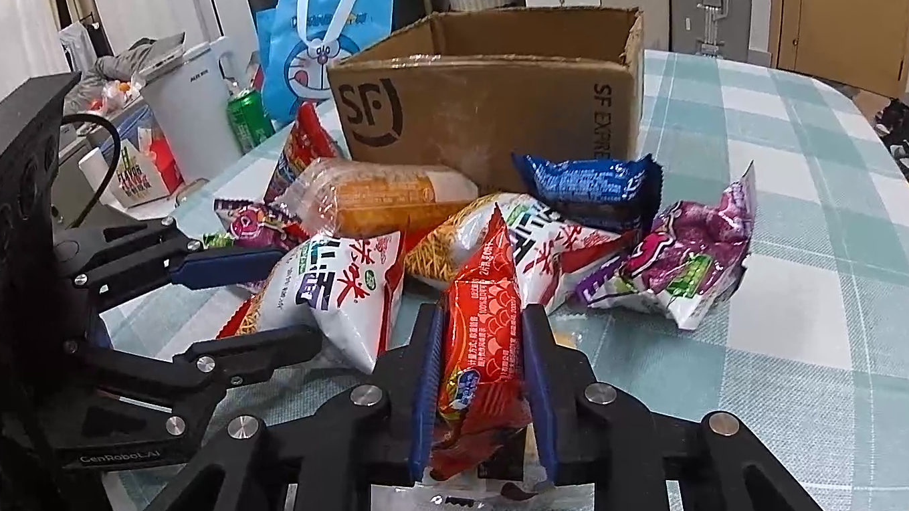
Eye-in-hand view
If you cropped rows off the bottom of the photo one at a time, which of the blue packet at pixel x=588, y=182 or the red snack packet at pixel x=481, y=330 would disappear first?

the red snack packet

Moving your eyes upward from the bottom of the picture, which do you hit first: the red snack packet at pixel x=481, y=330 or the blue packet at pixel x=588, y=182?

the red snack packet

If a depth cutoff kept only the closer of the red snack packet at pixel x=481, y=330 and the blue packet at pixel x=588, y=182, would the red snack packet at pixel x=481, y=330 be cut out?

no

